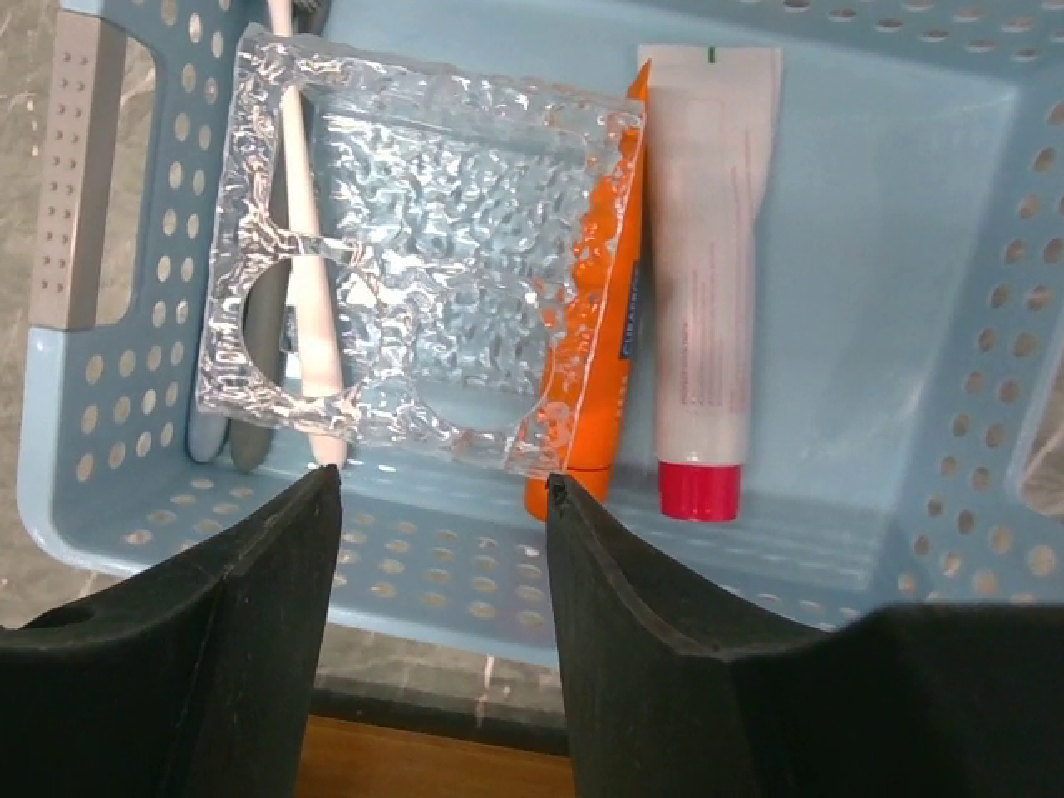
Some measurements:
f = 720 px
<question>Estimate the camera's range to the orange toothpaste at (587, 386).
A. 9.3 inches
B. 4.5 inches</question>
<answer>A.</answer>
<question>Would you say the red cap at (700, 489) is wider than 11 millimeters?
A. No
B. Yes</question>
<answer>B.</answer>
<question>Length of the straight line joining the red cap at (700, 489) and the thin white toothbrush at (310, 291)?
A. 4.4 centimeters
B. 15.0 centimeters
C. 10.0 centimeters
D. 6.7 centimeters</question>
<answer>B.</answer>
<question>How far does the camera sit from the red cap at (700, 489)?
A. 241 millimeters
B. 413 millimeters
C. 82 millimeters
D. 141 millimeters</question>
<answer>A.</answer>
